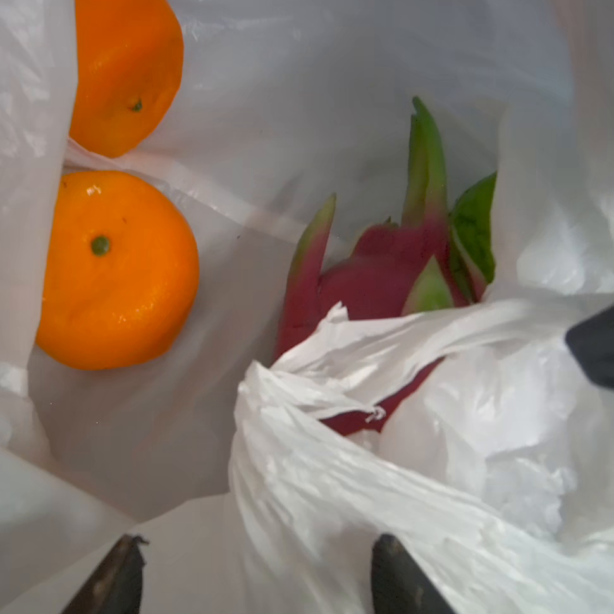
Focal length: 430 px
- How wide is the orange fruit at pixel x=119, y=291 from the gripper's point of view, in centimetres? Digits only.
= 5.3
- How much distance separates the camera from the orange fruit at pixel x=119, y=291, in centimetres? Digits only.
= 15.1
